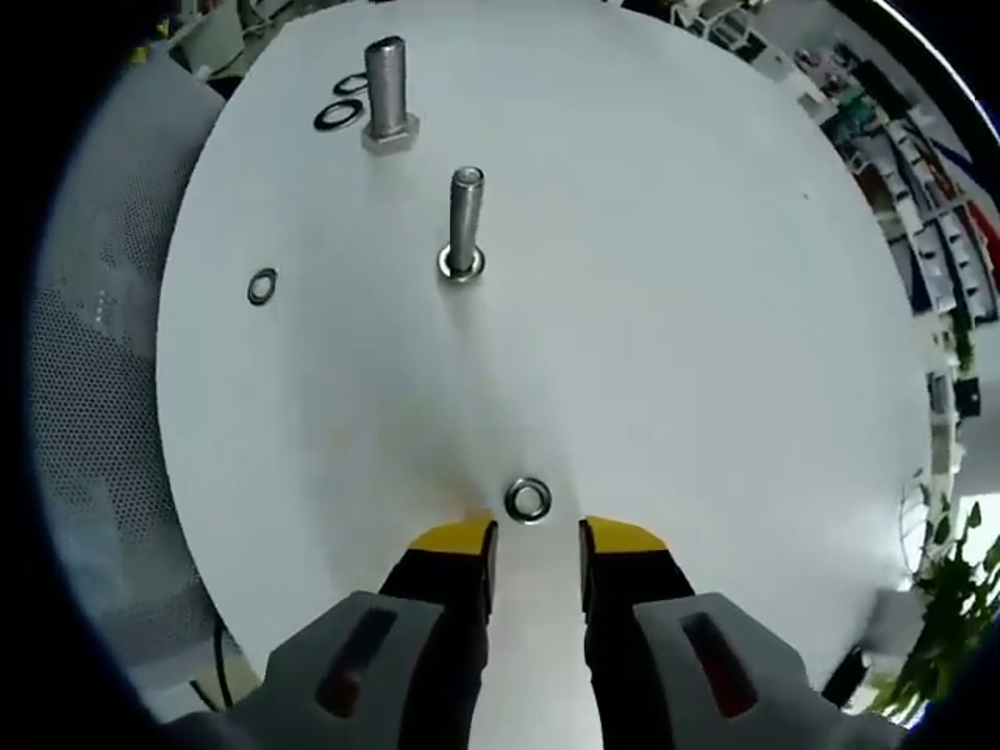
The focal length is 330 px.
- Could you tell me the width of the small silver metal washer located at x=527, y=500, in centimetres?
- 2.0cm
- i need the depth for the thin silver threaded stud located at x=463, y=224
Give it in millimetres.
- 101mm
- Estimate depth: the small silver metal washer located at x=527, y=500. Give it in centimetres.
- 12.9cm
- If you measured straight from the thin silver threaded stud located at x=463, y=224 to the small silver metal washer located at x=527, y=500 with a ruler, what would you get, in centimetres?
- 10.8cm
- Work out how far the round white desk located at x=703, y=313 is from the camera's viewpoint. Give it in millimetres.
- 164mm
